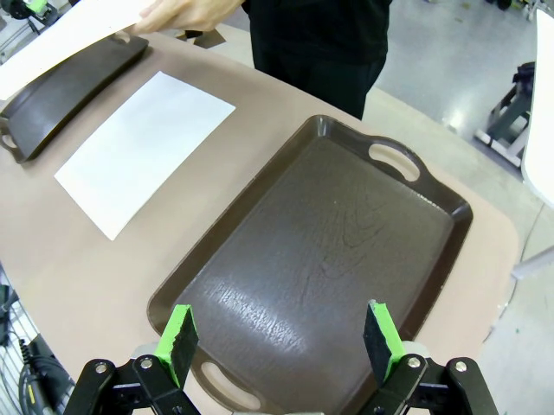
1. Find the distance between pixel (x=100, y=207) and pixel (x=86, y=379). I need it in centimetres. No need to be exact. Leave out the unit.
43
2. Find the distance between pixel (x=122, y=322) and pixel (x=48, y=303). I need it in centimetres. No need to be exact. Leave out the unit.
15
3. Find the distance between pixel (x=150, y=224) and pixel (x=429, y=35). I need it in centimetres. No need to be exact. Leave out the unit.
264
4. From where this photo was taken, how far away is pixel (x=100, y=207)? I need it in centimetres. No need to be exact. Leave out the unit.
44
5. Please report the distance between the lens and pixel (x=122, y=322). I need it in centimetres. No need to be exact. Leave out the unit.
37
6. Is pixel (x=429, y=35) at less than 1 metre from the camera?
No.
